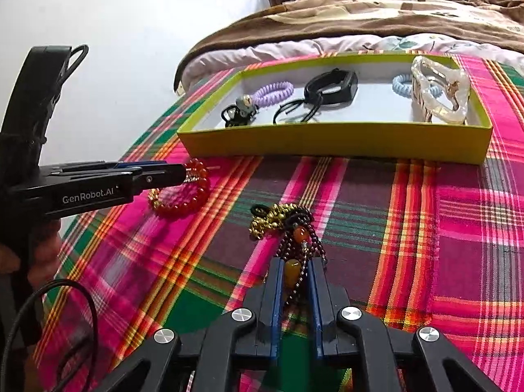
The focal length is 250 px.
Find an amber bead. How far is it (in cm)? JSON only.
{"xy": [293, 266], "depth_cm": 13.3}
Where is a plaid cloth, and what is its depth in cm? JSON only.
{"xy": [496, 253], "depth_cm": 10.8}
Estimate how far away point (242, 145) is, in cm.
21.6
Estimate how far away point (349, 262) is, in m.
0.135
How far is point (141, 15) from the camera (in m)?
1.001
